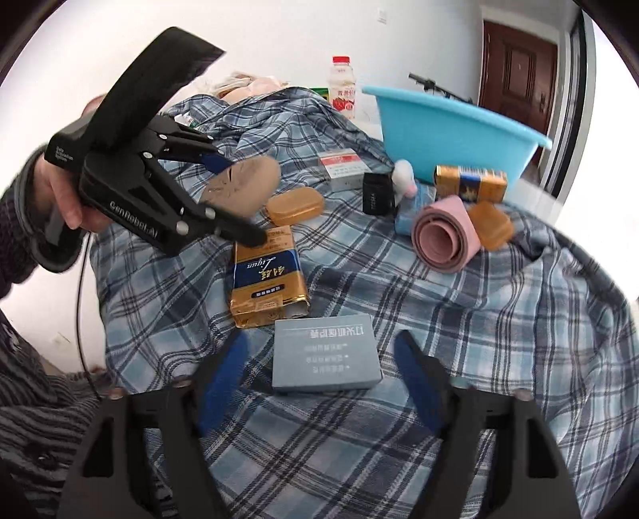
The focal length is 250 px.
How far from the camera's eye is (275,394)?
0.422 feet

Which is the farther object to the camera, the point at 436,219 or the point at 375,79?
the point at 375,79

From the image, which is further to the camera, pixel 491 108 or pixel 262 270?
pixel 491 108

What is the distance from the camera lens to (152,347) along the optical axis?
152 mm

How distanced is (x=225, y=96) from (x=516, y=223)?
2.560 feet

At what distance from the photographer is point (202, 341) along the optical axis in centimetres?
16.5

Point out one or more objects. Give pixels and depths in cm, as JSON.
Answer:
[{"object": "amber translucent soap case", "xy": [489, 225], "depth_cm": 20.6}, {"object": "light-blue plastic basin", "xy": [451, 131], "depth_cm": 20.6}]

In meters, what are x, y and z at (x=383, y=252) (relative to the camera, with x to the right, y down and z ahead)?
(0.061, -0.015, 0.223)

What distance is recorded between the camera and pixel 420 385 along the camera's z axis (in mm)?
77

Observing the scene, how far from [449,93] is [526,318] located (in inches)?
55.44

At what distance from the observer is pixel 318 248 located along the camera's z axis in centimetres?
23.2

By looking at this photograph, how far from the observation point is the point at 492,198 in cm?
22.4

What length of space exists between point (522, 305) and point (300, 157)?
35.3 cm

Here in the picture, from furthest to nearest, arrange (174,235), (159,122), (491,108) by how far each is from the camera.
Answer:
(491,108)
(159,122)
(174,235)

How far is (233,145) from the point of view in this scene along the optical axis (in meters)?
0.382

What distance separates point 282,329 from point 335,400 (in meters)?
0.056

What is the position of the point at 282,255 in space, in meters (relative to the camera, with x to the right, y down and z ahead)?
(-0.029, -0.010, 0.193)

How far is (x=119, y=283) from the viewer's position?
206mm
